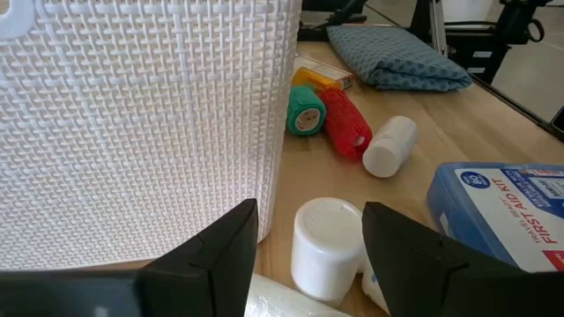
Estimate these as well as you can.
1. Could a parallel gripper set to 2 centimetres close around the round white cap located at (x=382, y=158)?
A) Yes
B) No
B)
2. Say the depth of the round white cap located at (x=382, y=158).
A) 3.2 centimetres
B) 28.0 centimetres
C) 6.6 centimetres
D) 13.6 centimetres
B)
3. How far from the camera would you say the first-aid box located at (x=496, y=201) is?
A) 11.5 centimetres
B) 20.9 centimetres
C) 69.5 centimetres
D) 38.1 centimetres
B)
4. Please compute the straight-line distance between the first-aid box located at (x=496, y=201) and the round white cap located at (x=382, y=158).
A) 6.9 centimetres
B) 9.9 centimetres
B)
